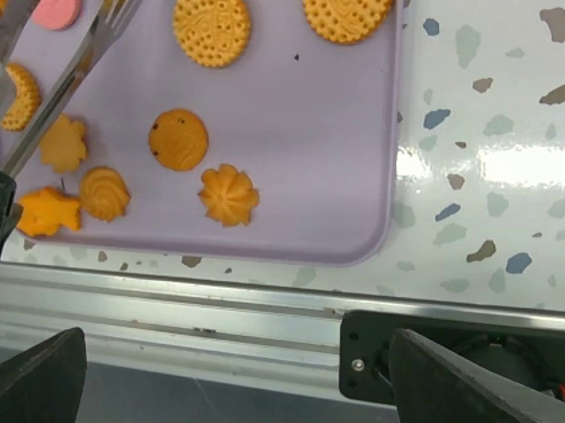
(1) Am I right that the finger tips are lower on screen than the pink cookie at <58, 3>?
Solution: Yes
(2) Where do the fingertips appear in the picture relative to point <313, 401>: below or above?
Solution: Above
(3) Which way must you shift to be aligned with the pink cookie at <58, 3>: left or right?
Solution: Left
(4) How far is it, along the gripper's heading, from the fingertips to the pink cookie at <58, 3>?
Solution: About 27.8 centimeters
